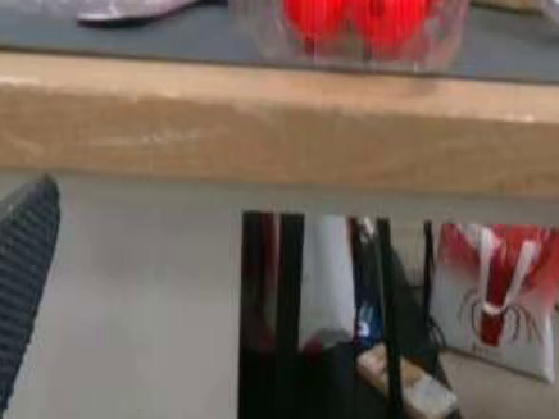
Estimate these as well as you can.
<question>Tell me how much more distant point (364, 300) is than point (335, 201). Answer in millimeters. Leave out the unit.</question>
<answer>1241</answer>
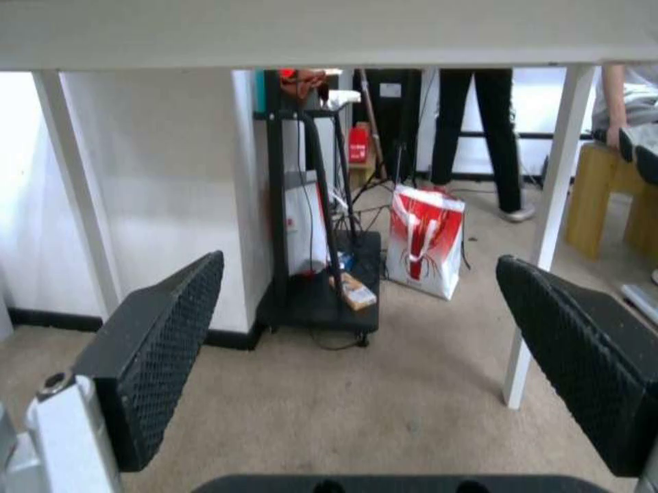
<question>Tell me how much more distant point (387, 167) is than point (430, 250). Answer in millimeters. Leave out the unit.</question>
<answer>1511</answer>
